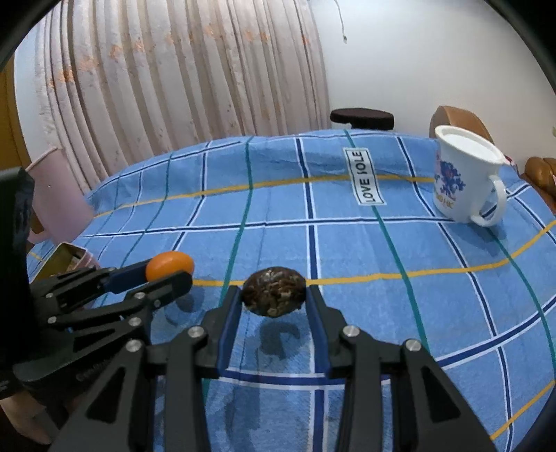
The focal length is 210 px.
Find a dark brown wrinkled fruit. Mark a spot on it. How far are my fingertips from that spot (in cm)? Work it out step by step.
Where the fingertips would meet: at (273, 296), depth ≈ 12.9 cm
Dark brown wrinkled fruit: at (275, 291), depth ≈ 11.0 cm
Ahead = object depth − fingertip depth = 11.0 − 12.9 = -1.9 cm
Right of the fingertips ≈ 0.1 cm
Down from the fingertips ≈ -0.8 cm
Distance = √(ahead² + right² + down²) = √((-1.9)² + 0.1² + (-0.8)²) = 2.1 cm
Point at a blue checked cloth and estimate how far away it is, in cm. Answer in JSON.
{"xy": [246, 206], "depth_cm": 27.0}
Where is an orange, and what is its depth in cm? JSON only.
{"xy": [169, 263], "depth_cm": 14.9}
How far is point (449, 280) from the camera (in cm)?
13.5
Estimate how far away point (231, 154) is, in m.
0.303
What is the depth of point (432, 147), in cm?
23.5
